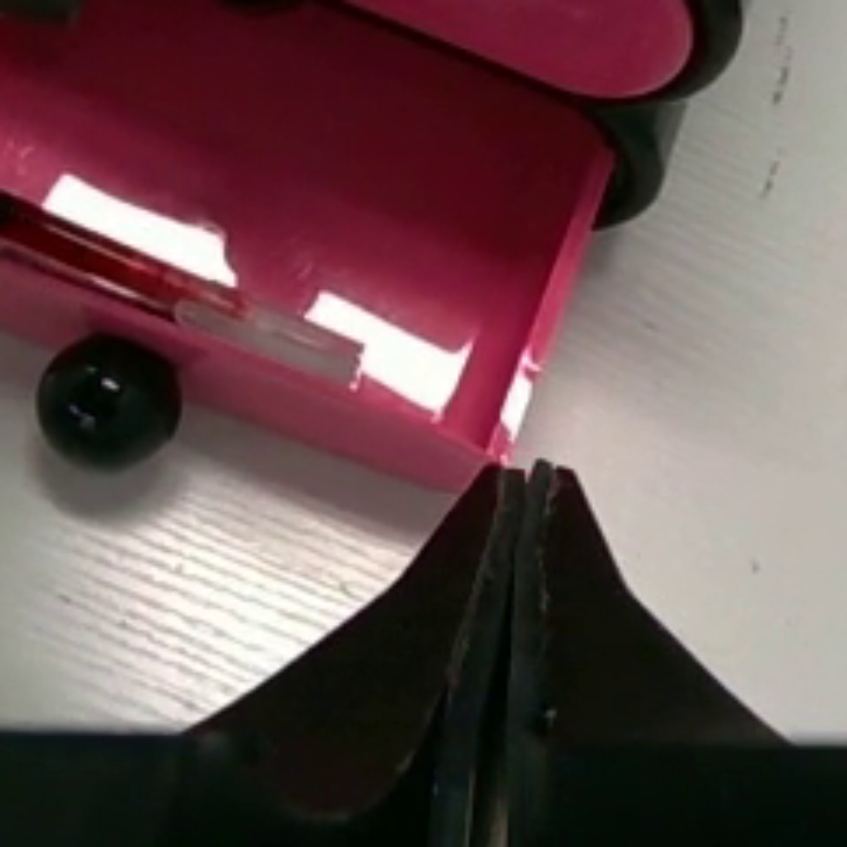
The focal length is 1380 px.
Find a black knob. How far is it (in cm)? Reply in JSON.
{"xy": [106, 400], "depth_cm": 29.1}
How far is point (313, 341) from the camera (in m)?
0.324
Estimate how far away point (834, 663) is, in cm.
33.9
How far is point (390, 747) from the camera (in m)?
0.076
